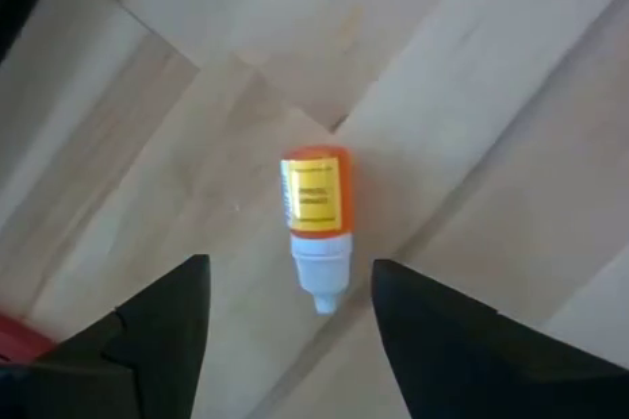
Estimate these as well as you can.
The white cap located at [322, 254] is roughly 1.5 cm across.
The 3D distance between the white cap located at [322, 254] and the lemon yellow bottle located at [317, 165] comes to 2.5 cm.
